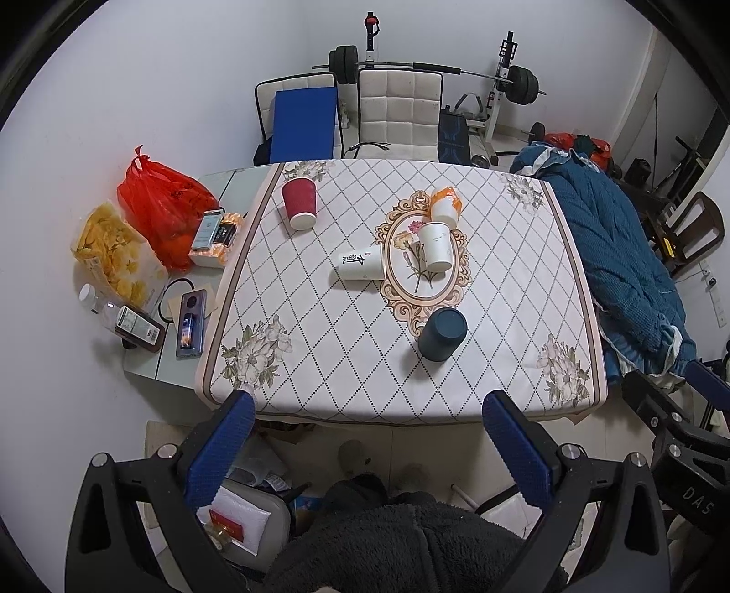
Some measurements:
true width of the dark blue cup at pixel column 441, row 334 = 6 cm.
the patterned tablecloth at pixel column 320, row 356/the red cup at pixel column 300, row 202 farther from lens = The red cup.
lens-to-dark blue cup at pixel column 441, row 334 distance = 41 cm.
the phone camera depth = 53 cm.
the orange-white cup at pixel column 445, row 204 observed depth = 57 cm.
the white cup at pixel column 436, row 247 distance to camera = 53 cm.
